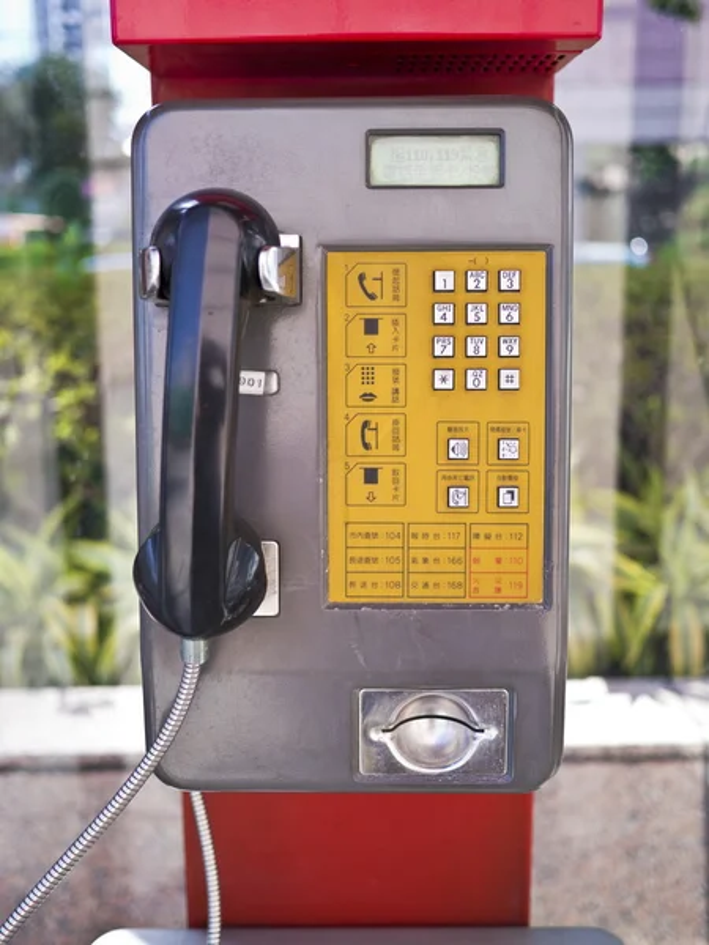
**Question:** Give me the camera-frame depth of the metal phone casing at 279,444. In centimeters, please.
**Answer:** 85.3 cm

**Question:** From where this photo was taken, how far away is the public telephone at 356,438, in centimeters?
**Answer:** 85.2 cm

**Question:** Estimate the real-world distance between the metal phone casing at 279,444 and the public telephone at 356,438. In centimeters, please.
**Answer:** 3.9 cm

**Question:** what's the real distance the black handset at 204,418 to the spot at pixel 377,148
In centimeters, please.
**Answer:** 15.9 cm

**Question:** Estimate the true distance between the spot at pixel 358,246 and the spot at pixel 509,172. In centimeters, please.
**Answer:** 8.3 cm

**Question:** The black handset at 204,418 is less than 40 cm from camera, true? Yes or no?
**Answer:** no

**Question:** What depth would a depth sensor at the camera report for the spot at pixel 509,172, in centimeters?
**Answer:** 83.7 cm

